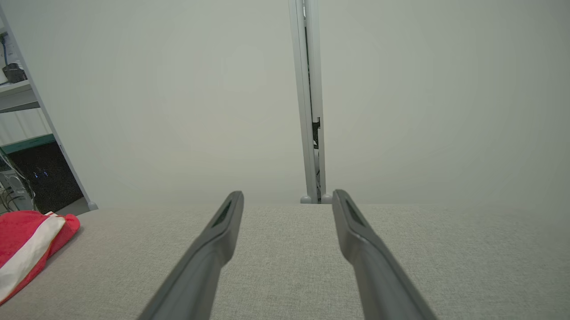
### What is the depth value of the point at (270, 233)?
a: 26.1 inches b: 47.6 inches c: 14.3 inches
c

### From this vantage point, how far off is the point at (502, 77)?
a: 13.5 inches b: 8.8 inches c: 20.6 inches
c

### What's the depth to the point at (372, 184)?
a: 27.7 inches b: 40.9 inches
a

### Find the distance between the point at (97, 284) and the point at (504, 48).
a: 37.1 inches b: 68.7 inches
a

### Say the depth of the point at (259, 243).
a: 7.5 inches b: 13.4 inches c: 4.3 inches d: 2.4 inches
b

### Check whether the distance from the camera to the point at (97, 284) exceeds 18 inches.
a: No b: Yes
a

